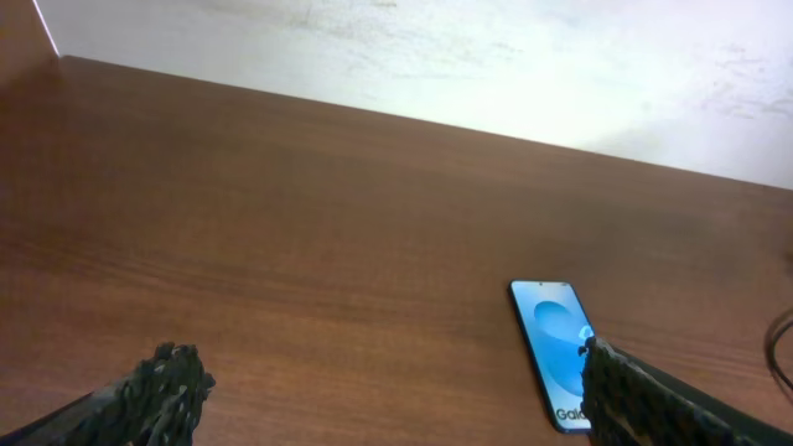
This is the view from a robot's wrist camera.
Q: Before grasping the phone at (552,317), does the gripper need to go left? Return a boolean.
A: false
Q: How far forward until the jaws are level with the phone at (552,317)?
A: 257mm along the approach axis.
